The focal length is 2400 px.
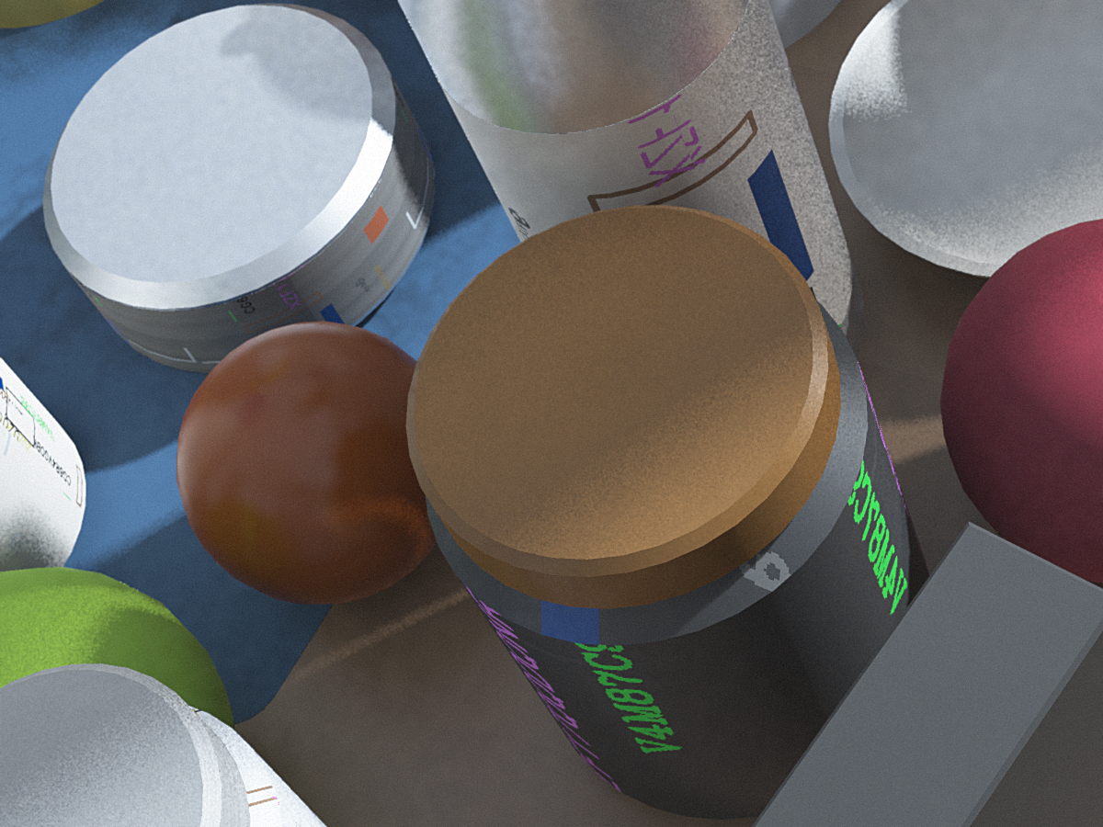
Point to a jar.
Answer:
(665,497)

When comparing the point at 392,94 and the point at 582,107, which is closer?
the point at 582,107

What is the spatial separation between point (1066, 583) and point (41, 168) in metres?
0.325

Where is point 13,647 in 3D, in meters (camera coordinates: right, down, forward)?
(-0.098, 0.042, 0.436)

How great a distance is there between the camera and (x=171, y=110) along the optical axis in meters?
0.542

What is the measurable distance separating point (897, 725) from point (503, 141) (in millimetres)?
128

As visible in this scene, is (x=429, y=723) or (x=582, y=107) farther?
(x=429, y=723)

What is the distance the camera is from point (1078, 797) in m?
0.375

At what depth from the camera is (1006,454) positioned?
416 millimetres

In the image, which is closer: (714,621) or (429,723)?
(714,621)

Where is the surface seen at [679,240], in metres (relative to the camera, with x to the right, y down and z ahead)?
(0.021, -0.029, 0.399)

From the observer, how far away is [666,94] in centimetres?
40.4

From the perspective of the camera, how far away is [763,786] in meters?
0.433

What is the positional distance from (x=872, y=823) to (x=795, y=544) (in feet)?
0.180

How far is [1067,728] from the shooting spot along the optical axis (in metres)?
0.357

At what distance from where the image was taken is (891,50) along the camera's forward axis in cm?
51.4

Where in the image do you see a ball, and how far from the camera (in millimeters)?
[306,465], 457 millimeters

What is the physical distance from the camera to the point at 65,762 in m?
0.358
